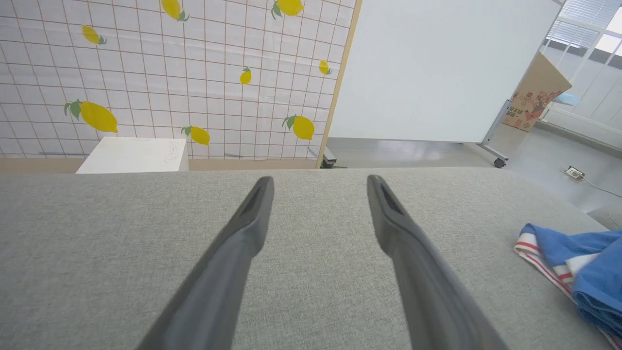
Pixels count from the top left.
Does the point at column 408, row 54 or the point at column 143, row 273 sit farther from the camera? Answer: The point at column 408, row 54
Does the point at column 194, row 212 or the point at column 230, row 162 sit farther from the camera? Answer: The point at column 230, row 162
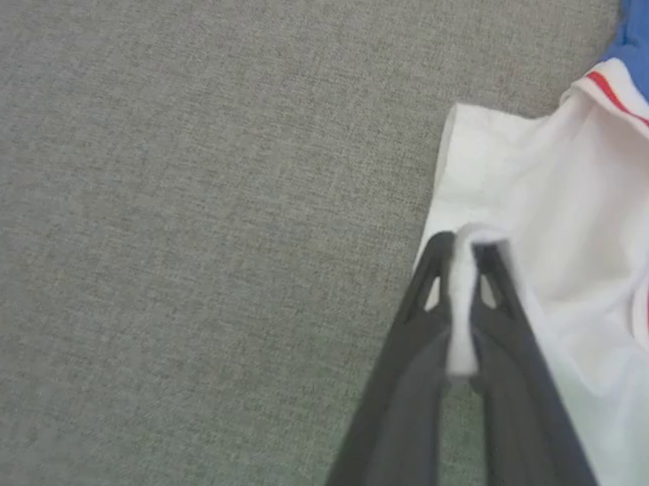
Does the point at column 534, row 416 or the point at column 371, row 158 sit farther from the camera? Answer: The point at column 371, row 158
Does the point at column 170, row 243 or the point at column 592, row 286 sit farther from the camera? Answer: The point at column 170, row 243
